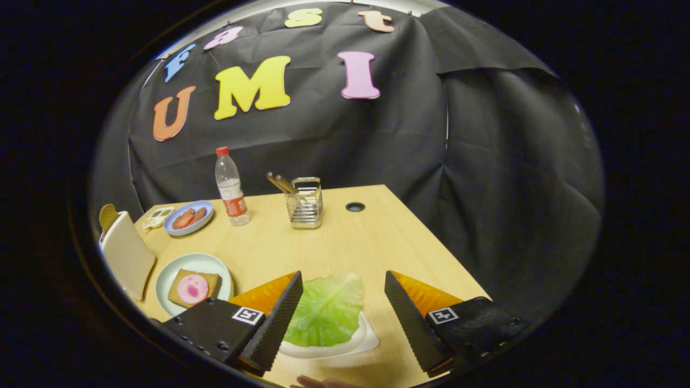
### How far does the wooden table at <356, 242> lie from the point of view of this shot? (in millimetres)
Around 359 mm.

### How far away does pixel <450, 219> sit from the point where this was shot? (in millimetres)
That's 746 mm.

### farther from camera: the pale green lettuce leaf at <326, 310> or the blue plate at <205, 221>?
The more distant is the blue plate.

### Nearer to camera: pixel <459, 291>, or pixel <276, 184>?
Pixel <459, 291> is the nearer one.

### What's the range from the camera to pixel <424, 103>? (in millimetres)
That's 645 mm.

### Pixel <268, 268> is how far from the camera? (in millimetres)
269 mm, roughly.

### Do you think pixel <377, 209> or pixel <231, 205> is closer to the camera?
Pixel <231, 205>, by the look of it.

